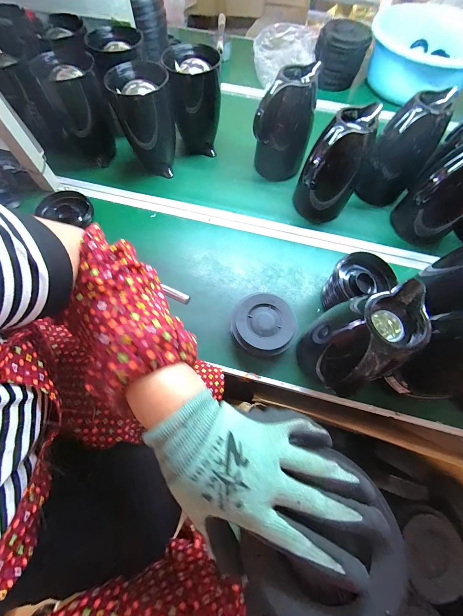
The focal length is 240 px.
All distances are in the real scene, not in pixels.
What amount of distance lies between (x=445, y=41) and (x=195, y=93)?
38.57 inches

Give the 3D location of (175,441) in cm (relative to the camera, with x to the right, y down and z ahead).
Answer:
(-4.5, 10.6, 19.0)

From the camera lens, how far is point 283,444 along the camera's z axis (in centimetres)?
19.7

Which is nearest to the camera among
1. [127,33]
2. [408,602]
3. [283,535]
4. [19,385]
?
[283,535]

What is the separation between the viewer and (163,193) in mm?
611

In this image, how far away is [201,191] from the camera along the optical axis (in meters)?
0.630

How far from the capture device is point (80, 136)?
2.091ft

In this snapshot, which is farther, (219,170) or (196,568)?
(219,170)

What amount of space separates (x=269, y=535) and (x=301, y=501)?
32mm

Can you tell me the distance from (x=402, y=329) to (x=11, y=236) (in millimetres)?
417

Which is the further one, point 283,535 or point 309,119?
point 309,119

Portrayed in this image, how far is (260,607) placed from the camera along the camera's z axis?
0.410 metres

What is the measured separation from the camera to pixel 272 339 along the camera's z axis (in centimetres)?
43.9

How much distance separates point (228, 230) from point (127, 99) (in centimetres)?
35.1

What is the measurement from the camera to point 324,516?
17.5 centimetres

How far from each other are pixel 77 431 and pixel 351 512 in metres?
0.324

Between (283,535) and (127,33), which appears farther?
(127,33)

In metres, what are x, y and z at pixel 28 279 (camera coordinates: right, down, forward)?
(-0.173, -0.024, 0.200)

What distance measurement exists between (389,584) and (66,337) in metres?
0.443

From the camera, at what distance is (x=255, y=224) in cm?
59.1

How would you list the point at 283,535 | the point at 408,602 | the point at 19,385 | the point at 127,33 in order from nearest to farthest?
the point at 283,535 < the point at 19,385 < the point at 408,602 < the point at 127,33

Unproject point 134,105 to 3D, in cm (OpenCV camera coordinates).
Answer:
(-21.7, -45.0, 53.3)

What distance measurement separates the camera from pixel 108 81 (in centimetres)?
52.3
